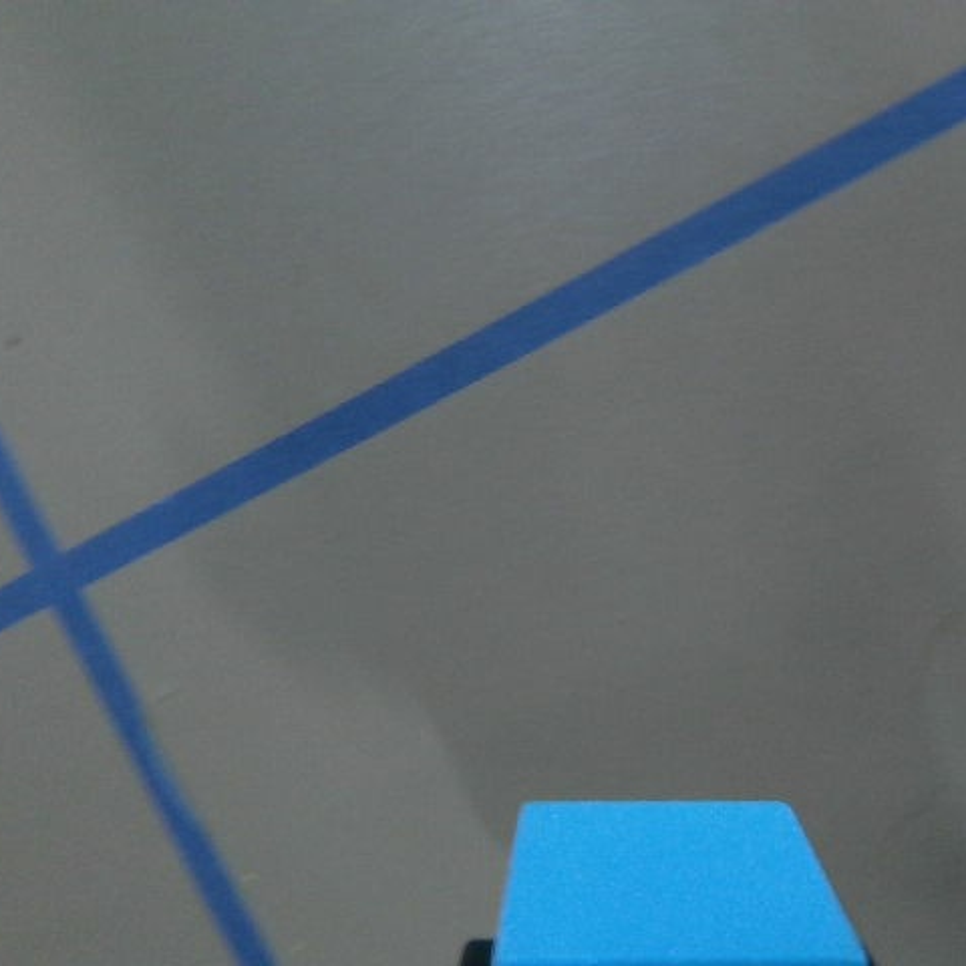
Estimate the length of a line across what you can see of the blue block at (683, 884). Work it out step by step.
Real span ≈ 4.6 cm
Opposite edges: (508, 884), (828, 884)
Span in the image = 828 − 508 = 320 px
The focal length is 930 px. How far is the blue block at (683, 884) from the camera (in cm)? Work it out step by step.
Distance = focal length × real span ÷ span in the image = 930 × 4.6 ÷ 320 = 13.4 cm
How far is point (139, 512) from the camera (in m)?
0.246
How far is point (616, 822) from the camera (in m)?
0.149
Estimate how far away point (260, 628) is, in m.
0.250
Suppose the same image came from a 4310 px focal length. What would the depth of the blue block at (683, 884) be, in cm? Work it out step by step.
Distance = focal length × real span ÷ span in the image = 4310 × 4.6 ÷ 320 = 62.0 cm
